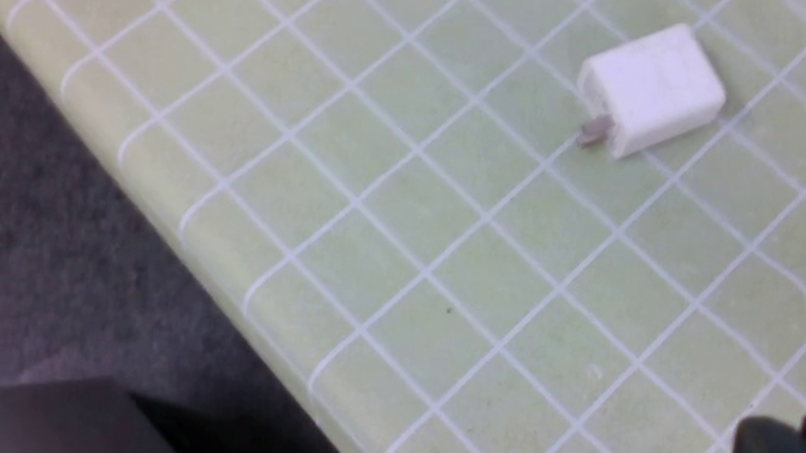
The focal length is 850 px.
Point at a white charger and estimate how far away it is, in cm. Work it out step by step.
Location: (650, 88)
Edge pixels: (591, 113), (711, 65)
Apparent size = √((711 - 591)² + (113 - 65)²) = 129 px
True size ≈ 5.8 cm
Distance = focal length × true size / apparent size = 850 × 5.8 / 129 = 38.2 cm
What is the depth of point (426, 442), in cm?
36.4
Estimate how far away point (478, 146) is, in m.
0.41
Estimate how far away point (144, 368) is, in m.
1.04
